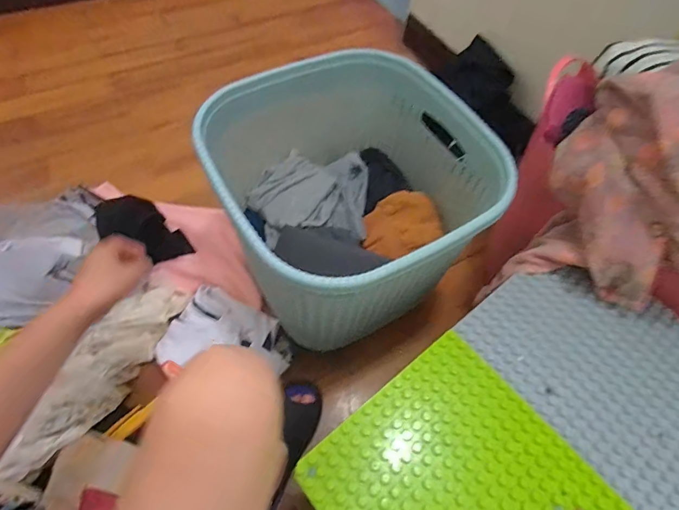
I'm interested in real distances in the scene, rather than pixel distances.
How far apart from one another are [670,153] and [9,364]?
0.667 m

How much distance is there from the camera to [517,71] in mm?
1026

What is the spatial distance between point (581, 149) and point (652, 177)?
0.348 feet

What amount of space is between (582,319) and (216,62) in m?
1.172

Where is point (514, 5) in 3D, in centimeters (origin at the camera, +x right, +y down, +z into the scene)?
(41.7, -59.3, 97.6)

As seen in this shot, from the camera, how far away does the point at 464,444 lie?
1.503 ft

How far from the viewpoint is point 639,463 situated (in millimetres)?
456

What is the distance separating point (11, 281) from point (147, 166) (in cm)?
44.1

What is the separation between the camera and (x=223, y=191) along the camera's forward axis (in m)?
0.546

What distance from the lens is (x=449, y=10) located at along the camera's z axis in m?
1.107

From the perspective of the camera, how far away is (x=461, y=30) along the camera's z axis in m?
1.100

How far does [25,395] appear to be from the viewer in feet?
1.199

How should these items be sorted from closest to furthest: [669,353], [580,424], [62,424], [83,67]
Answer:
[580,424] < [669,353] < [62,424] < [83,67]

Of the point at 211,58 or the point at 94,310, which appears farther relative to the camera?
the point at 211,58

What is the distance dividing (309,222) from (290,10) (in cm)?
98.7

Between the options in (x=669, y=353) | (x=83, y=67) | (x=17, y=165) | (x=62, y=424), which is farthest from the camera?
(x=83, y=67)

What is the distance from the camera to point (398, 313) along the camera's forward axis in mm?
825

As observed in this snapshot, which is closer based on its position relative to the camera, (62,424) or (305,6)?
(62,424)

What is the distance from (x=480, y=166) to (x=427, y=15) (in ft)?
2.392

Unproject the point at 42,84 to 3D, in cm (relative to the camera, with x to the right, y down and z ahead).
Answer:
(-84.0, -48.3, 116.1)

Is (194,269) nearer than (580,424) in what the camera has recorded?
No

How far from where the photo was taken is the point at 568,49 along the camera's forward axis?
90.9cm

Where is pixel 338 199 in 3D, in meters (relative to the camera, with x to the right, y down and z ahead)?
(-0.003, -0.105, 0.779)
